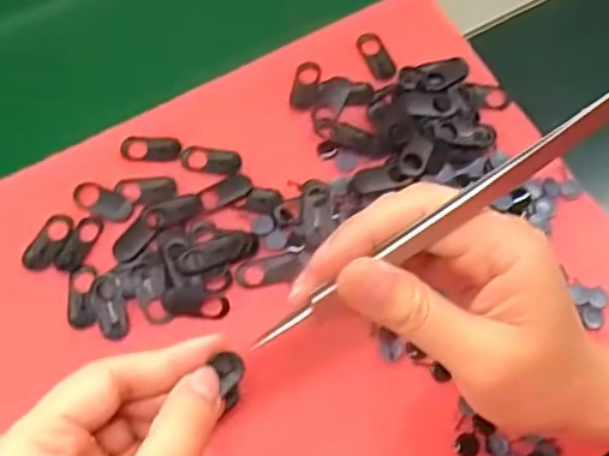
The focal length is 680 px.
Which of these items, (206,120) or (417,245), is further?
(206,120)

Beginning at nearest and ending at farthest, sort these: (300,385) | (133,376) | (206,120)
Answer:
(133,376) < (300,385) < (206,120)

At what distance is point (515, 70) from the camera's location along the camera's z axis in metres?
0.686

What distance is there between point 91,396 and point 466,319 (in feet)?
0.428

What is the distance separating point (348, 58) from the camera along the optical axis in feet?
1.250

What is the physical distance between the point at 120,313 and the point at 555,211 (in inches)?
8.88

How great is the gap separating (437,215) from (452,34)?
19.7cm

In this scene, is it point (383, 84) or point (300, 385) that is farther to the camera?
point (383, 84)

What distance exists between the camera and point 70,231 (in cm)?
34.4

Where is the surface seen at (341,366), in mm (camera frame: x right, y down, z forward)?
(17, 65, 317)

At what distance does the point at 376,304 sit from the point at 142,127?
194 mm

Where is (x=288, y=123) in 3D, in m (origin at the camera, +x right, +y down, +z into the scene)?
(-0.008, -0.057, 0.367)

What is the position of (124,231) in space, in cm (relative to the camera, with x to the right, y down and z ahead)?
(-9.1, 0.2, 34.4)

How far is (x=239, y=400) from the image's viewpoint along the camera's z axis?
31.3 cm

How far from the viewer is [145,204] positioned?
13.72 inches

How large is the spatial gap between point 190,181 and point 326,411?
0.442 feet

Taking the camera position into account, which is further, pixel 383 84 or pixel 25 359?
pixel 383 84

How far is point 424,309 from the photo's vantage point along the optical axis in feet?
0.748

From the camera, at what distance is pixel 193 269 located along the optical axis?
332 millimetres

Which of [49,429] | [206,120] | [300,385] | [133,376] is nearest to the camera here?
[49,429]

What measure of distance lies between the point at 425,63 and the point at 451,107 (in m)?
0.035

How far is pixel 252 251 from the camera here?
0.339m

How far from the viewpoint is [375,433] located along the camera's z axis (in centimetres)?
30.9
